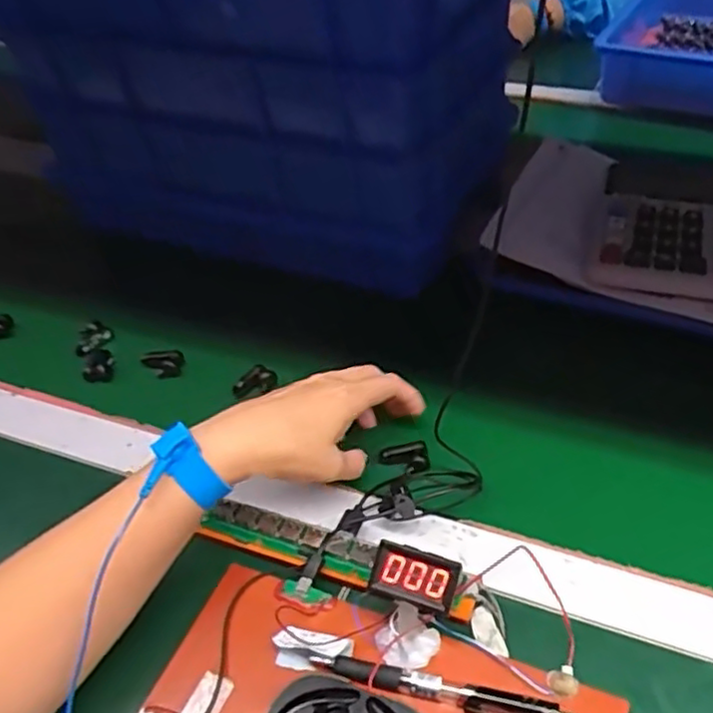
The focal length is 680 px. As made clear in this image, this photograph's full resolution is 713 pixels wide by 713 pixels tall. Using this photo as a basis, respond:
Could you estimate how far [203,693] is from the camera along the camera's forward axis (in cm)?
39.0

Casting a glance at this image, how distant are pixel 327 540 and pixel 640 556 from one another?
0.21 meters

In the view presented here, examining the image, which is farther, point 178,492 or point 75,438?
point 75,438

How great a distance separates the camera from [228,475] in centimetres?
42.4

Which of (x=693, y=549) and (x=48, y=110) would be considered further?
(x=48, y=110)

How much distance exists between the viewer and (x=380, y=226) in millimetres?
593

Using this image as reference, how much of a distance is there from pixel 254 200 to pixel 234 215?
29 millimetres

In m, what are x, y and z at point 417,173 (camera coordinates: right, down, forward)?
(0.054, -0.161, 0.597)

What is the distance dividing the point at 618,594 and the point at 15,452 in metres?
0.46

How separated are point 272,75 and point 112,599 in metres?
0.40

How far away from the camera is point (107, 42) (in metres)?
0.60

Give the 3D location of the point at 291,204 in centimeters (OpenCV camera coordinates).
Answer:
(-5.6, -13.3, 61.1)

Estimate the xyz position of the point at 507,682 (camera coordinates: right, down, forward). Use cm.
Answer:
(8.3, 18.0, 36.8)

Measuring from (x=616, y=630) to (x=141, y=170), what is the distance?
556mm

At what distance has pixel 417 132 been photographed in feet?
1.82

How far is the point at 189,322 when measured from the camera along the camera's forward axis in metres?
0.66

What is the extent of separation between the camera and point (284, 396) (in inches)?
18.00

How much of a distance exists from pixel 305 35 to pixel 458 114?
0.14m

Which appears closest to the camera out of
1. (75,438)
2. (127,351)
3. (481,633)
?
(481,633)

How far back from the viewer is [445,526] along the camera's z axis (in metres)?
0.47

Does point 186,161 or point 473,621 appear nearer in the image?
point 473,621

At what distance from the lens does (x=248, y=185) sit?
623 mm

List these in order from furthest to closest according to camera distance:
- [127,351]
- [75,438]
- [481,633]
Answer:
[127,351] → [75,438] → [481,633]
